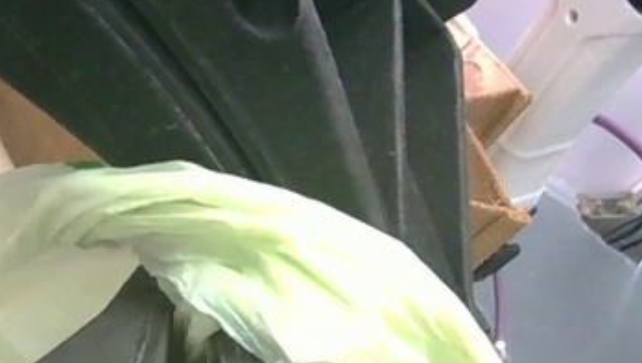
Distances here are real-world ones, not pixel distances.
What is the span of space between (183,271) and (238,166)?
1.7 centimetres

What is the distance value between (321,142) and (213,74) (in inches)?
0.67

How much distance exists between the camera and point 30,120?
1.238 feet

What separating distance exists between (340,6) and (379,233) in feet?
0.141

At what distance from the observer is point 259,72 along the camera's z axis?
102mm

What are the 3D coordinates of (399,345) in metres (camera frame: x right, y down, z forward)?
(0.009, 0.020, 0.100)

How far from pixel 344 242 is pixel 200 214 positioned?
1.9 centimetres

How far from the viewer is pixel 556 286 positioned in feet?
2.600

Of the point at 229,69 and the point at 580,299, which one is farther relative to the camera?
the point at 580,299

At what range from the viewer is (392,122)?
0.411 ft

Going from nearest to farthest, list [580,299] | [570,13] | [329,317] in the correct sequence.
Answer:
1. [329,317]
2. [570,13]
3. [580,299]

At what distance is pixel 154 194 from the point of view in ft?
0.345

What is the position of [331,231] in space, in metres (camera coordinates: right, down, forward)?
(0.001, 0.006, 0.104)

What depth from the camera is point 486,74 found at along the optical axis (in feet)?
1.500

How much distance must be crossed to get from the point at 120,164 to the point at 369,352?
0.141 feet

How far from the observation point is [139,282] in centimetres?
11.7

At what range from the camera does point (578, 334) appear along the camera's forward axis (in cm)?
76.4

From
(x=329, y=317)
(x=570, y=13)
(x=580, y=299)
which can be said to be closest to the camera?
(x=329, y=317)

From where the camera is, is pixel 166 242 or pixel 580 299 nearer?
pixel 166 242

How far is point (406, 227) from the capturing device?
0.417ft

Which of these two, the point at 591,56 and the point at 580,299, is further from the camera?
the point at 580,299

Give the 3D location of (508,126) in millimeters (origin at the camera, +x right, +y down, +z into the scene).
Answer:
(106, -32, 481)
